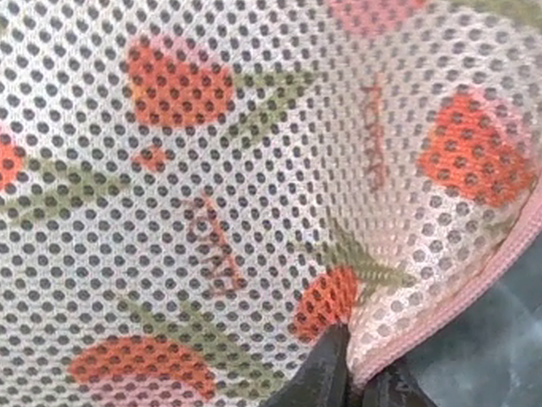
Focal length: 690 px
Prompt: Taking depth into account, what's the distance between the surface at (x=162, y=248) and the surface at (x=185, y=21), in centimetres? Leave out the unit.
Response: 4.7

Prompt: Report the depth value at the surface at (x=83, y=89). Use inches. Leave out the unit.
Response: 5.8

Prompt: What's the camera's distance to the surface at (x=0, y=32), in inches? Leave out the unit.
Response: 5.8

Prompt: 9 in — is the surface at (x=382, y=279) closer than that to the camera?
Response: yes

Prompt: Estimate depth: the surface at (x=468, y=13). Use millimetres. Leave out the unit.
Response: 123

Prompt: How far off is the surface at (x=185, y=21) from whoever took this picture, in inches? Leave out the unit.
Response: 5.9

